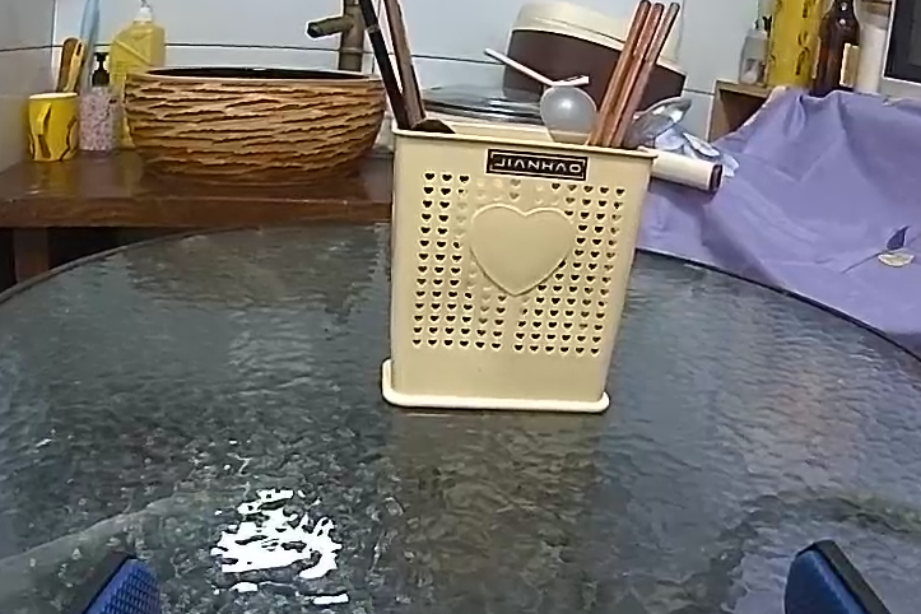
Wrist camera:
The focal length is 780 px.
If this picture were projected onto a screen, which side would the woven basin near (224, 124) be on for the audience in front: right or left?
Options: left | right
left

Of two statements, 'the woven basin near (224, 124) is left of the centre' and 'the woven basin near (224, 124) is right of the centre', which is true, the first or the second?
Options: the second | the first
the first

